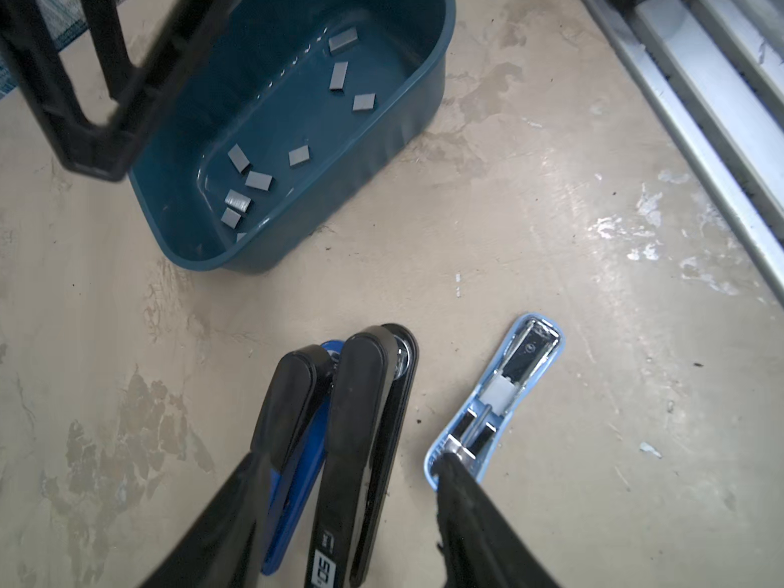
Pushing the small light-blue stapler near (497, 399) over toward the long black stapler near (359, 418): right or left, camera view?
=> left
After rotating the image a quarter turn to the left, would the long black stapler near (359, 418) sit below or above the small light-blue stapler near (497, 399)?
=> below
